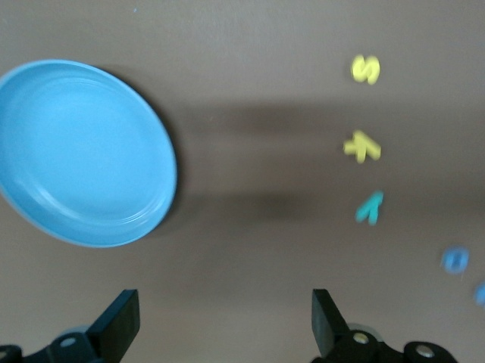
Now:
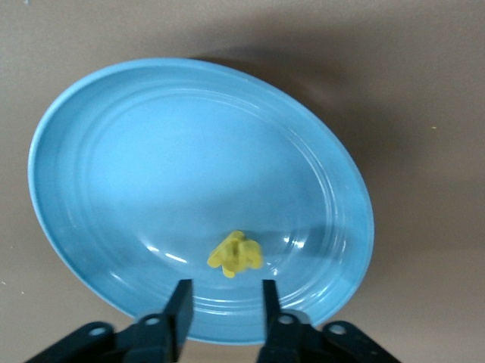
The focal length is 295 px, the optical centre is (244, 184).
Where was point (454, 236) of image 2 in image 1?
[229, 183]
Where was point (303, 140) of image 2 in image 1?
[143, 115]
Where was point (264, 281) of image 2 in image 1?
on the gripper
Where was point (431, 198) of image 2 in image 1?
[214, 159]
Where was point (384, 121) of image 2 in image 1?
[187, 113]
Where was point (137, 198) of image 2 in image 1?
[52, 140]
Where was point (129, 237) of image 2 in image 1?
[43, 166]
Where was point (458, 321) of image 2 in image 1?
[241, 243]
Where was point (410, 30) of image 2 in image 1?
[193, 72]
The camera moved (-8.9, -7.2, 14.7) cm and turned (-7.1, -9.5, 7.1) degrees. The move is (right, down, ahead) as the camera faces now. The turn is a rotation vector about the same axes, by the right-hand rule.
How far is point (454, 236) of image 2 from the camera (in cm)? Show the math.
In image 1: (229, 183)
Lens distortion: small
Corrected for the turn = (229, 183) rotated by (7.1, 9.5, -7.1) degrees = (276, 145)
Shift in x = 276 - 454 = -178 px
Pixels from centre = 276 - 244 = 32 px
Depth = (focal length * move right - pixels from centre * move ahead) / shift = (295 * (-8.9) - 32 * 14.7) / (-178) = (-2625.5 - 470.4) / (-178) = -3095.9 / (-178) = 17.4 cm
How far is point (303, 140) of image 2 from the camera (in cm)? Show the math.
In image 1: (143, 115)
Lens distortion: small
Corrected for the turn = (143, 115) rotated by (7.1, 9.5, -7.1) degrees = (183, 89)
Shift in x = 183 - 303 = -120 px
Pixels from centre = 183 - 244 = -61 px
Depth = (focal length * move right - pixels from centre * move ahead) / shift = (295 * (-8.9) - (-61) * 14.7) / (-120) = (-2625.5 - (-896.7)) / (-120) = -1728.8 / (-120) = 14.4 cm
